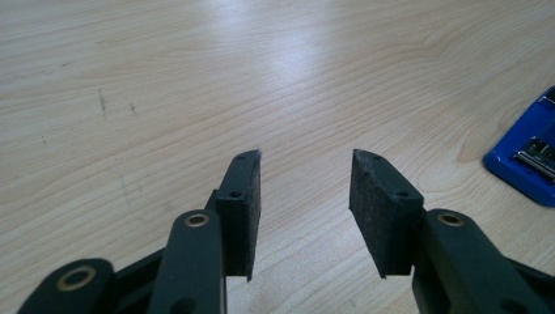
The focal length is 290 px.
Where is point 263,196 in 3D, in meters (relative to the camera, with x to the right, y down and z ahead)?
(-0.009, 0.025, 0.179)

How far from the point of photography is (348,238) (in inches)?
6.41

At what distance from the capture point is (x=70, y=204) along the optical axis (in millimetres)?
172

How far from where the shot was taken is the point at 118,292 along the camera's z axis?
0.200 feet

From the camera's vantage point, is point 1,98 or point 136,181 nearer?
point 136,181

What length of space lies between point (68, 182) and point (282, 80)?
178mm

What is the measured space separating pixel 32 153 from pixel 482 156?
0.318m

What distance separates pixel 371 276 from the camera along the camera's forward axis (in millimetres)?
150

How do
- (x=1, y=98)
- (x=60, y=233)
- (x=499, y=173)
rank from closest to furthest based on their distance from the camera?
(x=60, y=233) < (x=499, y=173) < (x=1, y=98)

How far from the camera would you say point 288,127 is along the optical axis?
0.217m

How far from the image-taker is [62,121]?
21.6 cm

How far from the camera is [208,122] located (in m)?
0.219

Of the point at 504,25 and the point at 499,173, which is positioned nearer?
the point at 499,173

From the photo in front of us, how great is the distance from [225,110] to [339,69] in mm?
115

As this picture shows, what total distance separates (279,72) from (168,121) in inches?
4.25

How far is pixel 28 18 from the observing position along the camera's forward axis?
1.016 ft

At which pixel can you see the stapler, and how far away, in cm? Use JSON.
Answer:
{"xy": [528, 160], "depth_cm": 18.0}

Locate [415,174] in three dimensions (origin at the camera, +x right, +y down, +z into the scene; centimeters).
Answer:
(9.3, 1.2, 19.2)
